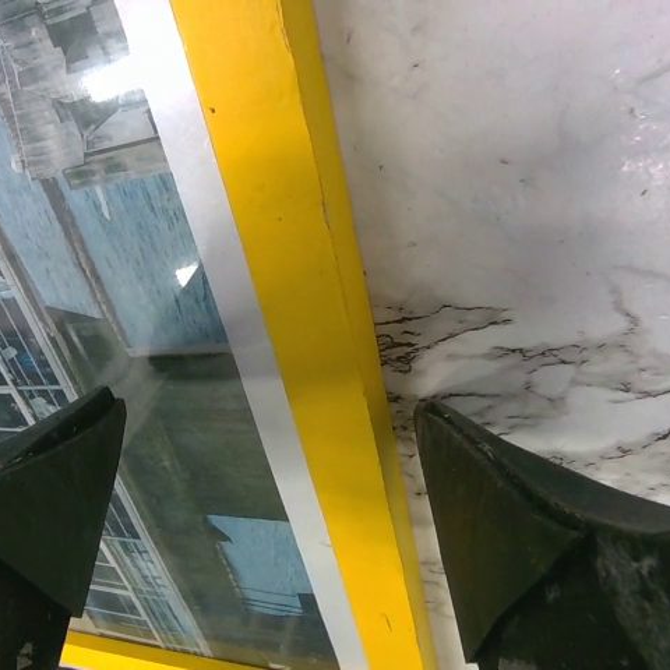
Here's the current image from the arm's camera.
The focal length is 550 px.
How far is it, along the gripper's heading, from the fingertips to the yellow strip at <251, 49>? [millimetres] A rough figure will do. about 24 millimeters
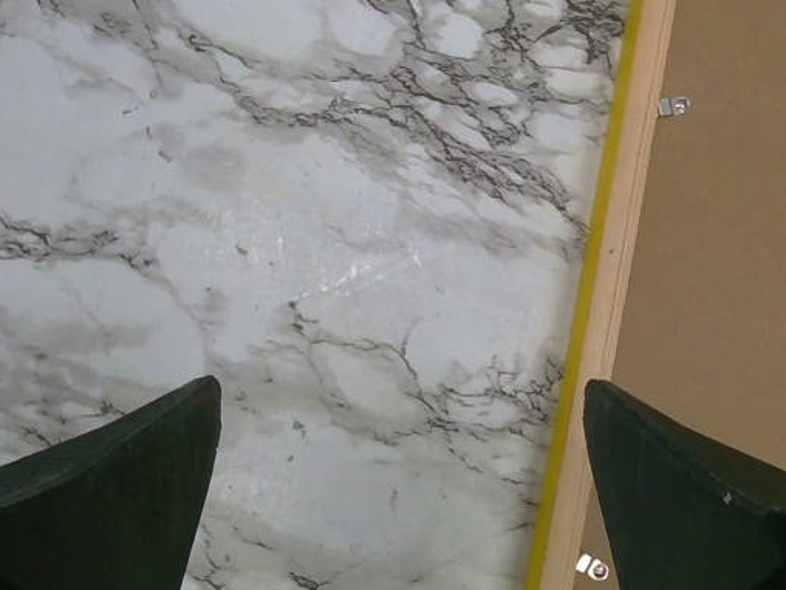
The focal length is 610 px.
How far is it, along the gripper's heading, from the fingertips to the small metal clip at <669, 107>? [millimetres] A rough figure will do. about 169 millimeters
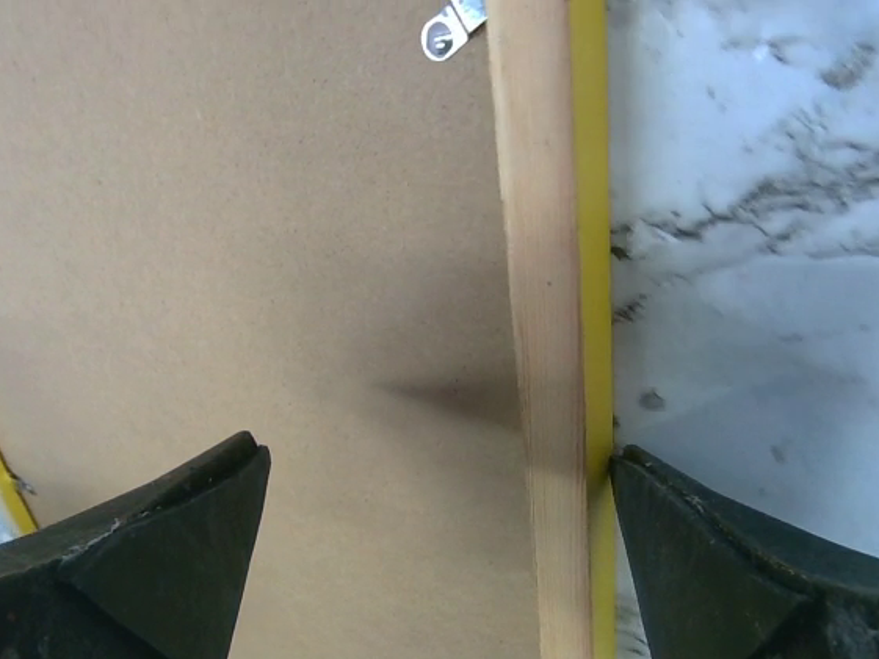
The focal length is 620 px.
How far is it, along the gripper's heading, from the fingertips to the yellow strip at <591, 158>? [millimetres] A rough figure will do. about 27 millimeters
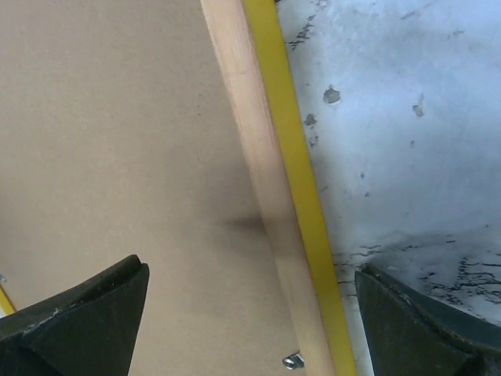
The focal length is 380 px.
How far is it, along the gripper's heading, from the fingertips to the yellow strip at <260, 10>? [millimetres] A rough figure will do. about 47 millimeters
